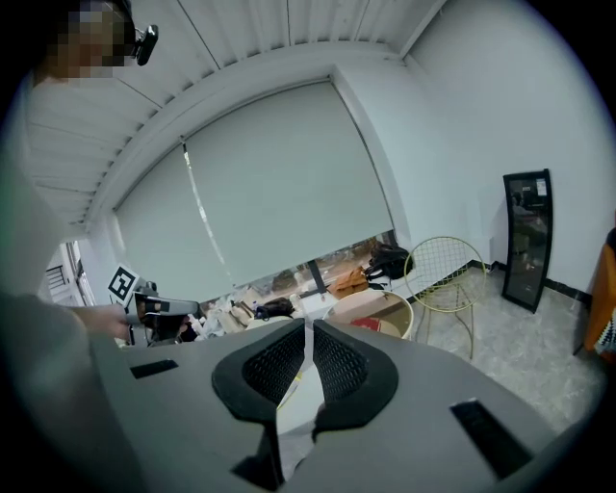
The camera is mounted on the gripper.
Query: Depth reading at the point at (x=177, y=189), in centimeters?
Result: 121
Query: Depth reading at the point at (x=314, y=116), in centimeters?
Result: 116
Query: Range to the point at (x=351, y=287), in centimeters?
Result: 127
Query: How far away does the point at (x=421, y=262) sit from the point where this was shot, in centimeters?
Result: 119
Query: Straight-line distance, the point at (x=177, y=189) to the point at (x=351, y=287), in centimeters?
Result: 208
